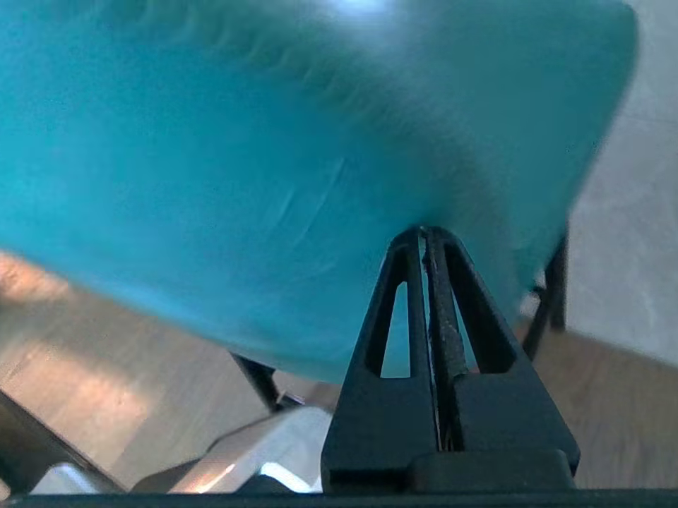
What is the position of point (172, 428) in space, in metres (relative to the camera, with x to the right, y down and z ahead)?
(-0.327, 0.347, 0.931)

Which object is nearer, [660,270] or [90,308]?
[660,270]

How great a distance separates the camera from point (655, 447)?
0.644 metres

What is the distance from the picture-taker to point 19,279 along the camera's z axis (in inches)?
53.72

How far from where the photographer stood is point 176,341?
104.9cm

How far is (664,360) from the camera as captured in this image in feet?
2.317

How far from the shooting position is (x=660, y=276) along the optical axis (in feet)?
2.577

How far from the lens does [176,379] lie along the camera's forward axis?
994 mm

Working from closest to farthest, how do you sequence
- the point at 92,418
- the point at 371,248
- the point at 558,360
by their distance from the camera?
the point at 371,248 → the point at 558,360 → the point at 92,418

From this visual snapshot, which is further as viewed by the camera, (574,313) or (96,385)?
(96,385)

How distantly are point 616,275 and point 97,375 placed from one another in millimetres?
1126

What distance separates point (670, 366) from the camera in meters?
0.697

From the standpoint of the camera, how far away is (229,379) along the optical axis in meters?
0.952

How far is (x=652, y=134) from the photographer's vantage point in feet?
3.180

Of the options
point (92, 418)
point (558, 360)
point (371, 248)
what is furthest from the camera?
point (92, 418)

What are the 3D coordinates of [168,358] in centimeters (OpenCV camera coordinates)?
(-36.9, 23.0, 103.0)

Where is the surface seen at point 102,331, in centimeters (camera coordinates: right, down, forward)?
(-56.1, 18.5, 114.0)

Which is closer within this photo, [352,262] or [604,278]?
[352,262]

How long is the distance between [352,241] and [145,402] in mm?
973

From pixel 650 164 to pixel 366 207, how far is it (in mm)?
1046

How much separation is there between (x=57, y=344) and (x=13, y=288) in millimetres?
312

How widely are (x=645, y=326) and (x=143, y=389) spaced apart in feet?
3.297

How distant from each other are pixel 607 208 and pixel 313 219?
0.945 metres
